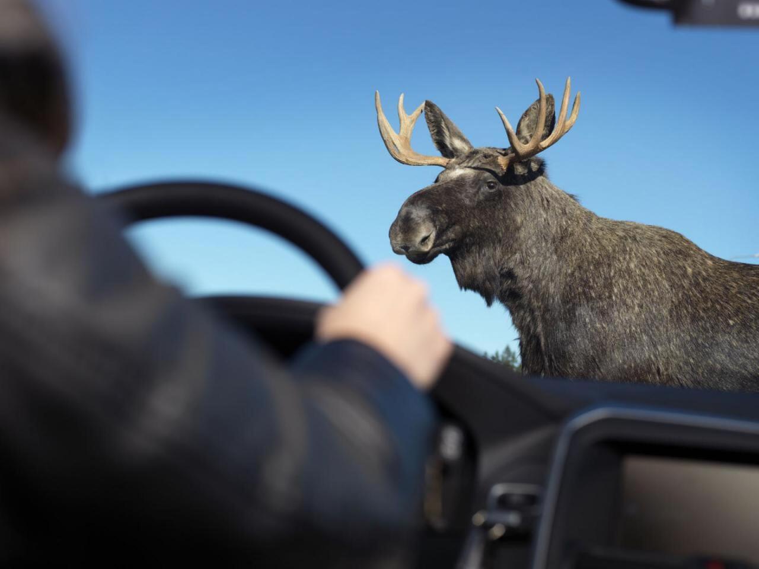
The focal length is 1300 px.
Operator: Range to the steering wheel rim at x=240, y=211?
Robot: 133.7 centimeters
